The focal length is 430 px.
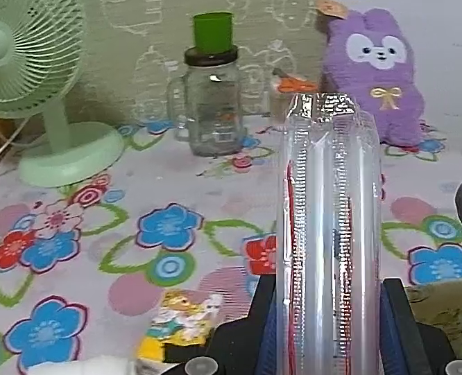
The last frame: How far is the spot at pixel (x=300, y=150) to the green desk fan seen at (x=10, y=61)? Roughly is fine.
I get 430 millimetres.
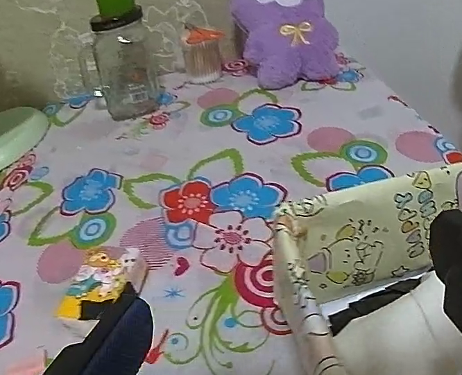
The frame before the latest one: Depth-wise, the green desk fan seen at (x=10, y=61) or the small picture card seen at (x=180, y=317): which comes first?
The small picture card is closer.
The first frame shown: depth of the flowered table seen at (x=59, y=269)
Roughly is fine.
I'd say 414 millimetres.
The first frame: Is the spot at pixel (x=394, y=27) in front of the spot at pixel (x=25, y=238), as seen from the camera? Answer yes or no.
No.
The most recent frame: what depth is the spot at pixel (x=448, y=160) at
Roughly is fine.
Maybe 394 millimetres.
